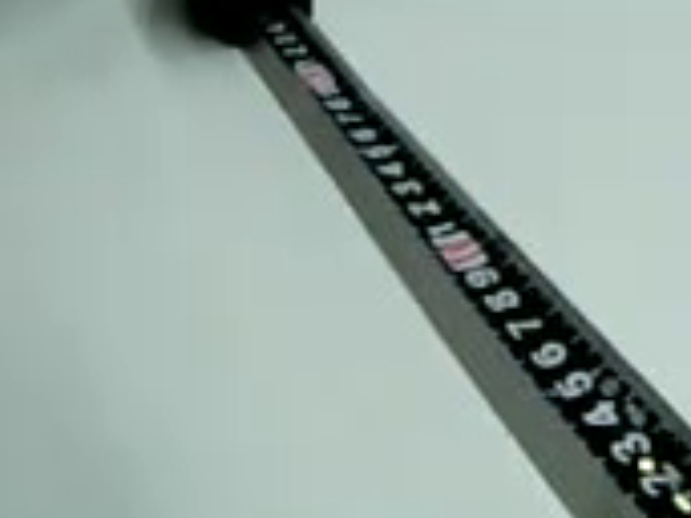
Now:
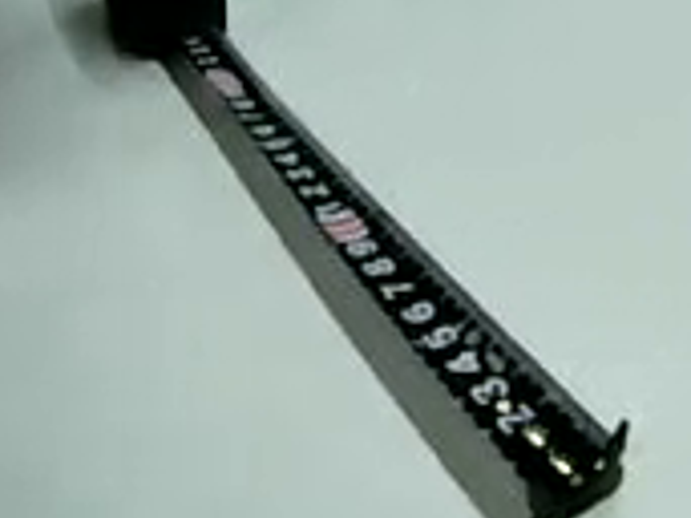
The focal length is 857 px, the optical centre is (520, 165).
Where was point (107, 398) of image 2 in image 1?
[202, 434]
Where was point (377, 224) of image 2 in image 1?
[497, 250]
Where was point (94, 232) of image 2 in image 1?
[178, 241]
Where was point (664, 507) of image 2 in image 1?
out of view
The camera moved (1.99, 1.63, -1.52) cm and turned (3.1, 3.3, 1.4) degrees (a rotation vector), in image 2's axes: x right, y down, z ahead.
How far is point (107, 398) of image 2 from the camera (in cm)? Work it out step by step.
In image 1: (202, 434)
Lens distortion: too large to triangulate
Depth by eye ≈ 18.9 cm
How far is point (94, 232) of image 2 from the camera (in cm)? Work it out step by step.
In image 1: (178, 241)
Lens distortion: too large to triangulate
Depth by eye ≈ 24.1 cm
